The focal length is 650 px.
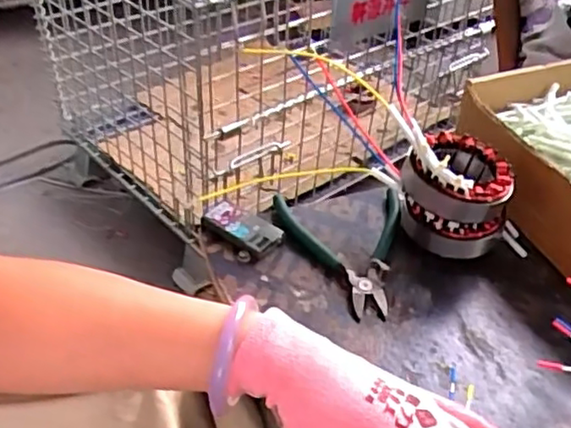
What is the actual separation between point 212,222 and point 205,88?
48.1cm

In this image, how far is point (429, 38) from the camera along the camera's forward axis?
4.548ft

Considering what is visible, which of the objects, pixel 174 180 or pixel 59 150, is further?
pixel 59 150

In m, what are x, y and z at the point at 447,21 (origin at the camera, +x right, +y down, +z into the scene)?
(0.341, -0.406, 1.363)

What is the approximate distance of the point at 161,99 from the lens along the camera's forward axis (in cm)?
120.9

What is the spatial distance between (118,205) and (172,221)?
0.279 m

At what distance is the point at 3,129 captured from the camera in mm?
1709

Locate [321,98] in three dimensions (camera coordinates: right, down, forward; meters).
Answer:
(0.066, -0.214, 1.205)

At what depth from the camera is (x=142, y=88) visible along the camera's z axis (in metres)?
1.247

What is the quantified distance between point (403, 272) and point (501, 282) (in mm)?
81

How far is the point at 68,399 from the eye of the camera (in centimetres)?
40.7

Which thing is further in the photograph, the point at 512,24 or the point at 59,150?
the point at 59,150

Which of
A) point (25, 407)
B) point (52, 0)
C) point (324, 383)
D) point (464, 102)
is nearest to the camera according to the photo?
point (324, 383)

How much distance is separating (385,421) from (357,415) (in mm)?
15

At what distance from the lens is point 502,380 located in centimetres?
46.4

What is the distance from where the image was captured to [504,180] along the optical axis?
51.5cm

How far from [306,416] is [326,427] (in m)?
0.012

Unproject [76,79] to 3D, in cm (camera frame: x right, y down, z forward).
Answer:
(-44.3, -28.4, 139.2)

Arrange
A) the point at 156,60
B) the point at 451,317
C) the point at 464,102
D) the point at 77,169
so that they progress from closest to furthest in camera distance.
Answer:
the point at 451,317 → the point at 464,102 → the point at 156,60 → the point at 77,169

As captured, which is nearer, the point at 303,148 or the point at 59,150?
the point at 303,148

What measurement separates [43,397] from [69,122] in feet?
3.826

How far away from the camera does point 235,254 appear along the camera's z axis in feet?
1.795

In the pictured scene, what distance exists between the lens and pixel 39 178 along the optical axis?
1.531 metres
